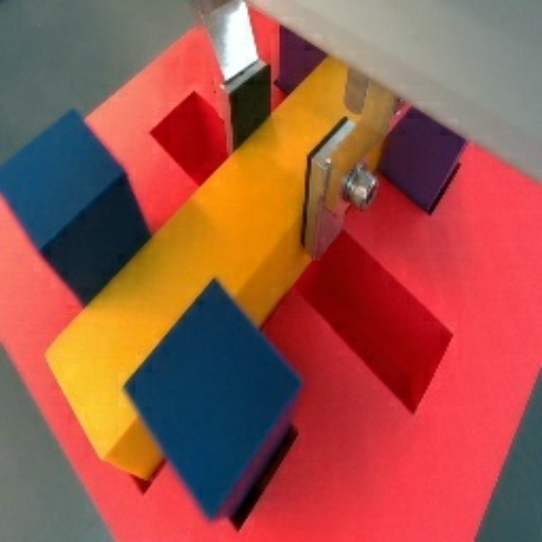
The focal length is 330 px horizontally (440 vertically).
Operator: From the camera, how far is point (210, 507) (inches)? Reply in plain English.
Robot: Depth: 2.8 inches.
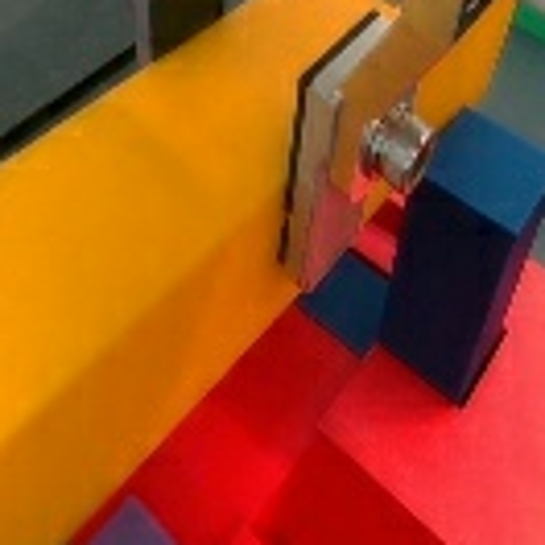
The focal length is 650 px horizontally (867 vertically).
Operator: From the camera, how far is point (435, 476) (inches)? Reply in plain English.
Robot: Depth: 7.6 inches.
